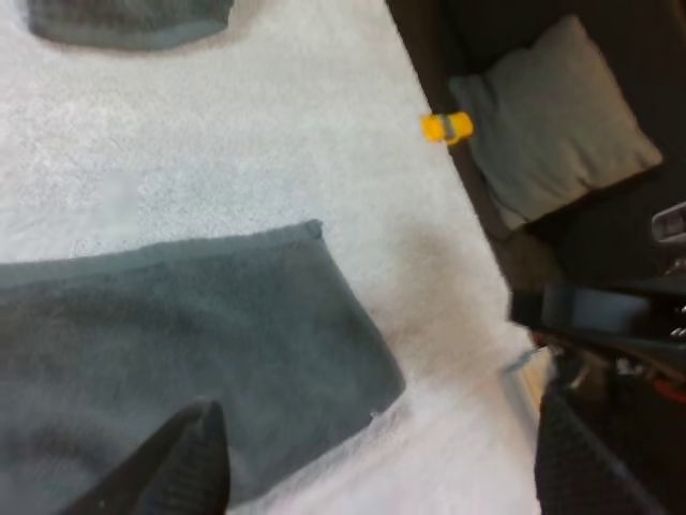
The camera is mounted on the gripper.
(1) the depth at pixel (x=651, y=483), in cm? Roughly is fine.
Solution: 7 cm.
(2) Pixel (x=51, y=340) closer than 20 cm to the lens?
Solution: No.
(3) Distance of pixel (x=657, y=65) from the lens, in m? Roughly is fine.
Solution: 1.09 m.
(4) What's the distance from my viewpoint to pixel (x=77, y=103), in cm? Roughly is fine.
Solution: 35 cm.
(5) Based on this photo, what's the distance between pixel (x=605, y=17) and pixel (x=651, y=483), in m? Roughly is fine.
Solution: 1.21 m.
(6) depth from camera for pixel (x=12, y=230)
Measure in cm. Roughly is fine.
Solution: 30 cm.
